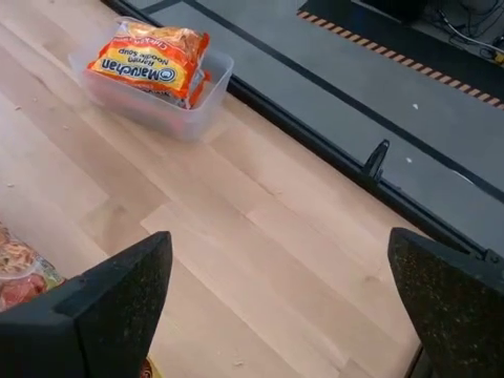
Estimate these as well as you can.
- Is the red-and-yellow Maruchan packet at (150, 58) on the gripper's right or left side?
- The red-and-yellow Maruchan packet at (150, 58)? left.
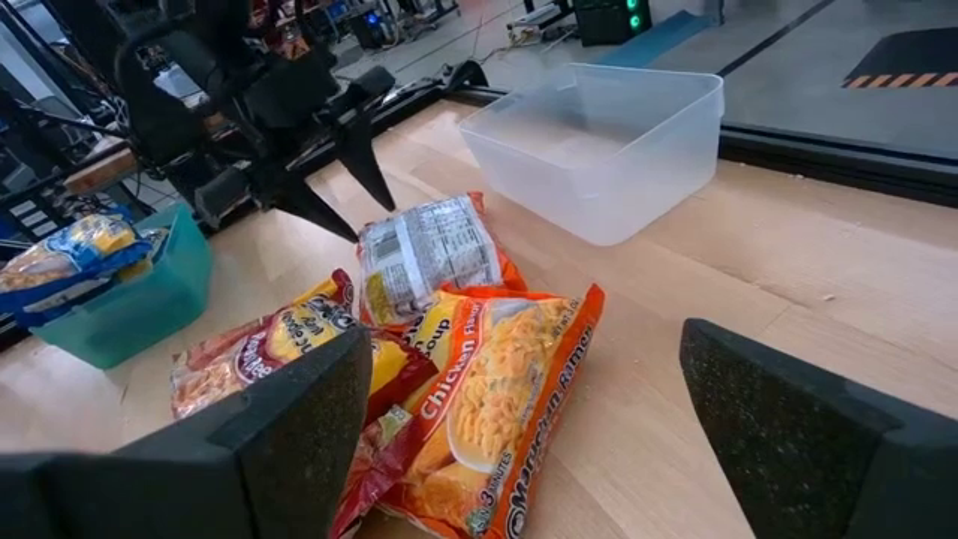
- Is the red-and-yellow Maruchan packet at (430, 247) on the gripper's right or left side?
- The red-and-yellow Maruchan packet at (430, 247)? left.
